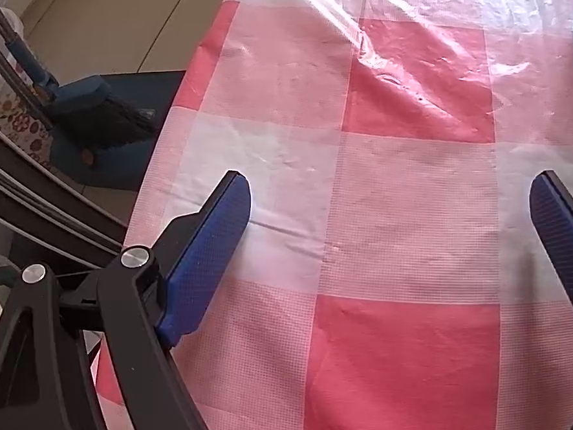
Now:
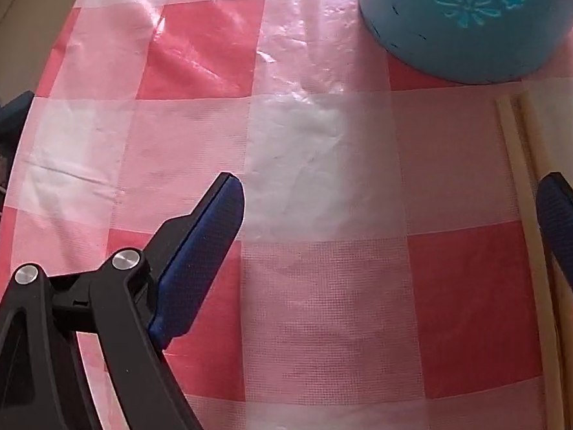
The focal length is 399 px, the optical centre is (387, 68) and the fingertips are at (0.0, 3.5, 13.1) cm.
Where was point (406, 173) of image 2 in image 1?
out of view
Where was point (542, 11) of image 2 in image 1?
out of view
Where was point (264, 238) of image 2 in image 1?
[523, 300]
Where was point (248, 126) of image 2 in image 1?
[497, 177]
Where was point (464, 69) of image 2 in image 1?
out of view
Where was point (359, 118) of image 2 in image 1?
out of view
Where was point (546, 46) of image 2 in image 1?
out of view
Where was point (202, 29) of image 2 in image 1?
[417, 56]
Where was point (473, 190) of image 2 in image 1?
out of view
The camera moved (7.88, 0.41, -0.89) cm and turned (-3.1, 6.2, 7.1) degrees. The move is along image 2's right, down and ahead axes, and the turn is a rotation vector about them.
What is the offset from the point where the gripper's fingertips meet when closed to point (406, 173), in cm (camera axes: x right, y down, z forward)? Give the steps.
In image 1: out of view, so can't triangulate
Estimated depth ≈ 13.5 cm
Right of the camera = (x − centre x) × depth / focal length = (406 − 387) × 13.5 / 399 = 0.6 cm
Down from the camera = (y − centre y) × depth / focal length = (173 − 68) × 13.5 / 399 = 3.6 cm
Offset = (right, down, depth) − fingertips = (0.6, 3.6, 13.5) − (0.0, 3.5, 13.1) = (0.6, 0.1, 0.4) cm
If I closed now, would that point be between the fingertips? yes
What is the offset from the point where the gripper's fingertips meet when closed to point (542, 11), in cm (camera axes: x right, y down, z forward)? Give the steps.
In image 1: out of view, so can't triangulate
Estimated depth ≈ 12.1 cm
Right of the camera ≈ 5.0 cm
Down from the camera ≈ -1.8 cm
Offset = (right, down, depth) − fingertips = (5.0, -1.8, 12.1) − (0.0, 3.5, 13.1) = (5.0, -5.3, -1.0) cm
If I closed now, would that point be between the fingertips? no
